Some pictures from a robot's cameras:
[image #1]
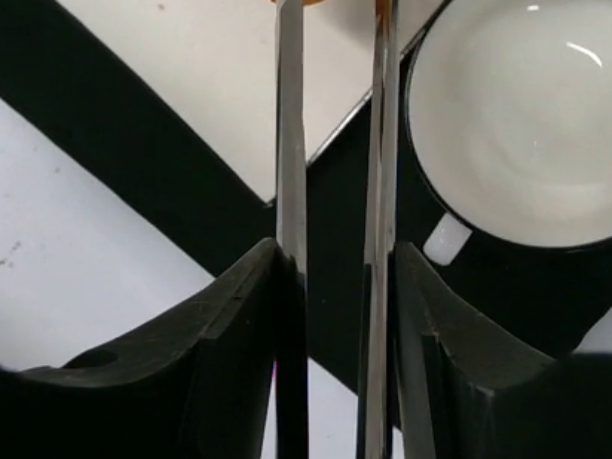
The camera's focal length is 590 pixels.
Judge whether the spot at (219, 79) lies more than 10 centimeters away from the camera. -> Yep
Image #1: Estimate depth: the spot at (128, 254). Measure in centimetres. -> 34 centimeters
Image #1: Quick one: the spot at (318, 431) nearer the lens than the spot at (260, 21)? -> Nope
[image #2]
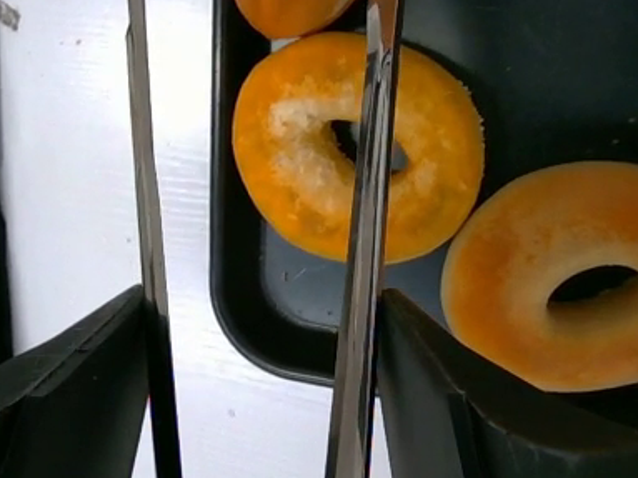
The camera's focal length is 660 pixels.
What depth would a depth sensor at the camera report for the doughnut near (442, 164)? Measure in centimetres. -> 23 centimeters
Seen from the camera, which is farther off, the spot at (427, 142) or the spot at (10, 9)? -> The spot at (10, 9)
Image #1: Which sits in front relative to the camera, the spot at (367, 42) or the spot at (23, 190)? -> The spot at (367, 42)
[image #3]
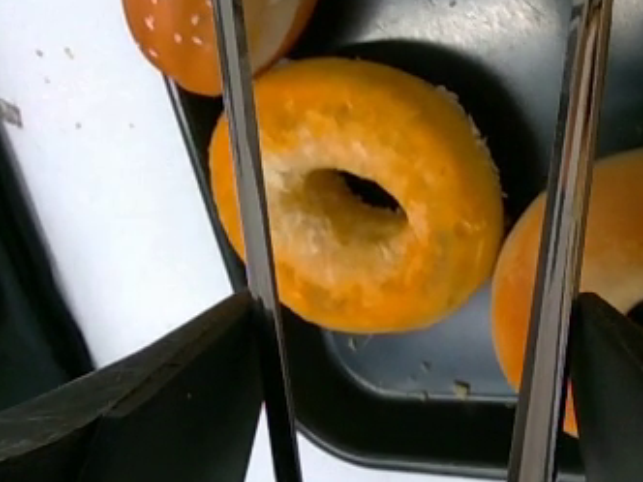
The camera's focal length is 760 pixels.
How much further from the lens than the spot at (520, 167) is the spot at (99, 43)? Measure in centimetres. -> 8 centimeters
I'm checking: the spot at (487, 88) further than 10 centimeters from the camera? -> Yep
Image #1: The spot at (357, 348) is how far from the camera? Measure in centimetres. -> 29 centimeters
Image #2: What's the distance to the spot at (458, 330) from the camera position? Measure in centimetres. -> 25 centimeters
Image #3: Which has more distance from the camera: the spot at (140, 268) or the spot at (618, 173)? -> The spot at (140, 268)
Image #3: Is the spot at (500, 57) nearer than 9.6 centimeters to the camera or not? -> Nope
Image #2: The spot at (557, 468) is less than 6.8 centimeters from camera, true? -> Yep
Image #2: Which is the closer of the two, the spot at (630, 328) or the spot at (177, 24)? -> The spot at (630, 328)
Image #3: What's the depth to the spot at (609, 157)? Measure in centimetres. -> 19 centimeters
